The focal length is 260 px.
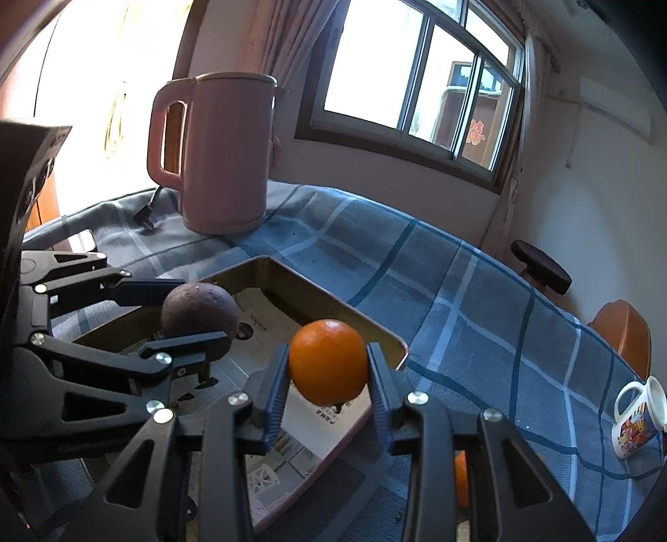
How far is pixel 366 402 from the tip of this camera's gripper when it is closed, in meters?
0.067

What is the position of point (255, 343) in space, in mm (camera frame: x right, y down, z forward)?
(-56, 46, 194)

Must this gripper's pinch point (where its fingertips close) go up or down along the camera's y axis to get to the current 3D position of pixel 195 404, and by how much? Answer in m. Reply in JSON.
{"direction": "down", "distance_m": 0.042}

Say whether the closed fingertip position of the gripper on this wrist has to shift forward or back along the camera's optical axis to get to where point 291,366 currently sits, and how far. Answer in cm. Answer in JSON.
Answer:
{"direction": "back", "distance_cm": 2.7}

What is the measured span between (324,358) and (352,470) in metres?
0.090

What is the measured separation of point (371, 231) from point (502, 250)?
2.237m

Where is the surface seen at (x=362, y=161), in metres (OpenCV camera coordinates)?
(0.183, -0.613, 1.150)

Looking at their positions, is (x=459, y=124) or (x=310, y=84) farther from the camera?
(x=459, y=124)

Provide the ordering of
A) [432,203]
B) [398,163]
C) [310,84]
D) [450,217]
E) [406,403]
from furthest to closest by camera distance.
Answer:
[450,217] > [432,203] > [398,163] > [310,84] > [406,403]

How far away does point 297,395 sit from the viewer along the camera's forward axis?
0.542ft

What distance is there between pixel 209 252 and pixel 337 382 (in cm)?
25.3

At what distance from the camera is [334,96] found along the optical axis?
38.14 inches

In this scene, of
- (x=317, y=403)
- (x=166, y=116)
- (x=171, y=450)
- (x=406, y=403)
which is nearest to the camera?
(x=171, y=450)

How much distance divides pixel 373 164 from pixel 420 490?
4.401 ft

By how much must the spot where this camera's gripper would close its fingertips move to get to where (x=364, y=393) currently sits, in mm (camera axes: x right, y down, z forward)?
(27, 43, 44)

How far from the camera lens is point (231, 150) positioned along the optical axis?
0.278 meters

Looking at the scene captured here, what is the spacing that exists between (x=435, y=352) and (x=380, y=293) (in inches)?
3.69

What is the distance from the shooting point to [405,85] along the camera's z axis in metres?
1.045

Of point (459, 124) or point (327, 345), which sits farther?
point (459, 124)

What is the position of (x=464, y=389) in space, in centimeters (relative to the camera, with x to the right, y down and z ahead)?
(12.1, 9.2, 18.7)

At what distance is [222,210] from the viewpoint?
316 mm

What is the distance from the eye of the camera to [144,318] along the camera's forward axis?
14.5 centimetres

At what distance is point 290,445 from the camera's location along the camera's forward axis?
0.133 meters

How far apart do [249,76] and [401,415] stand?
13.88 inches

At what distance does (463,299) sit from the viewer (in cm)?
28.1

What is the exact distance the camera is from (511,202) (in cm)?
172.5

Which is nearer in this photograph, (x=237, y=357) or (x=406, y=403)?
(x=406, y=403)
